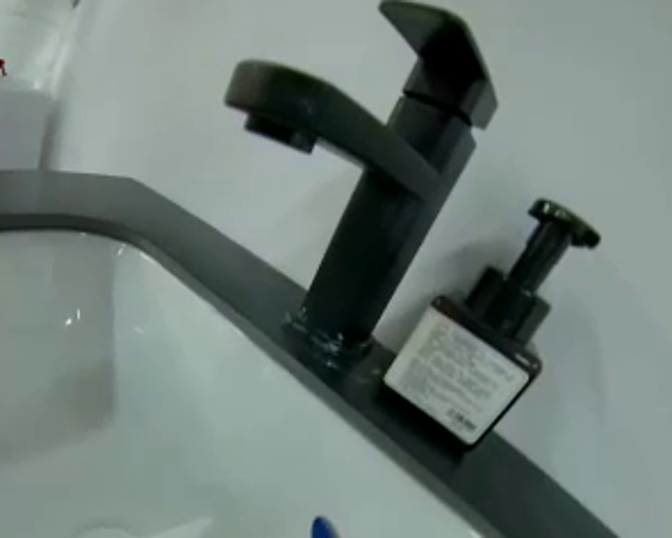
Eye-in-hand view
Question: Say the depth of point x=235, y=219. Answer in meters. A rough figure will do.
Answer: around 0.37 m

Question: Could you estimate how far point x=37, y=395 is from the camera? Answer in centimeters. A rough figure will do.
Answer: around 20 cm

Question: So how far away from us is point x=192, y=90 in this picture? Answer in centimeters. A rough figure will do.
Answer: around 41 cm

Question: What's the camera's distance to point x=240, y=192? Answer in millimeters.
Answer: around 364 mm

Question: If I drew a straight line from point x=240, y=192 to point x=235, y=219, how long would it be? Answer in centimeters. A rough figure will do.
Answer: around 3 cm

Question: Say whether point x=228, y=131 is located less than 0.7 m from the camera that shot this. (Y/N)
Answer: Y

